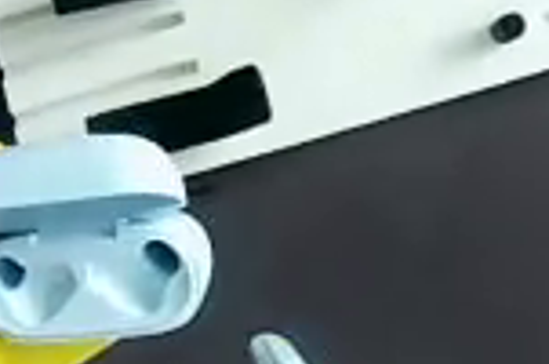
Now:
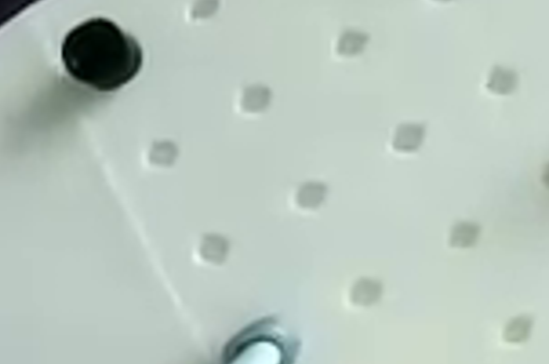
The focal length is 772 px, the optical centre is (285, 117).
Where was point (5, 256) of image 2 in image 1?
out of view
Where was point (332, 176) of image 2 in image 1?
out of view
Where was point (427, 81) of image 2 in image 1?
out of view
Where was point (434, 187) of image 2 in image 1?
out of view
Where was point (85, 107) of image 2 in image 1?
out of view
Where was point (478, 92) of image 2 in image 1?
out of view
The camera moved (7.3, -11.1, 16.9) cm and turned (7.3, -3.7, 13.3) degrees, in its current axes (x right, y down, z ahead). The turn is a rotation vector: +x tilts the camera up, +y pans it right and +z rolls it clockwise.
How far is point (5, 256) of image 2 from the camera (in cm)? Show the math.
In image 1: out of view, so can't triangulate
Estimated depth ≈ 14.3 cm
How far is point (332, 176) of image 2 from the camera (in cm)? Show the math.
In image 1: out of view, so can't triangulate
Estimated depth ≈ 13.8 cm
